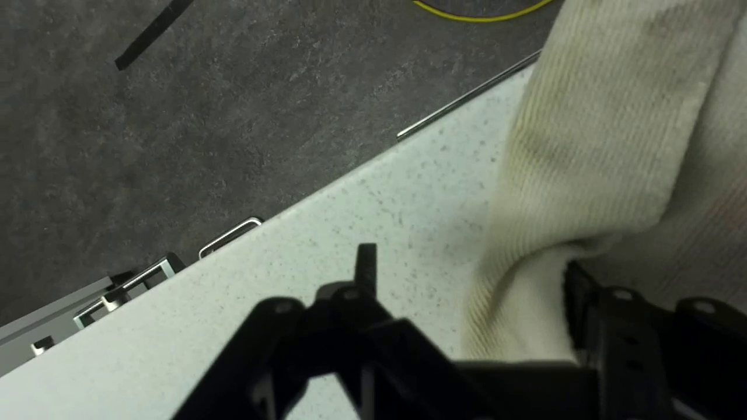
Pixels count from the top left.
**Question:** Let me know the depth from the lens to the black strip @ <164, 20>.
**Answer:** 147.1 cm or so.

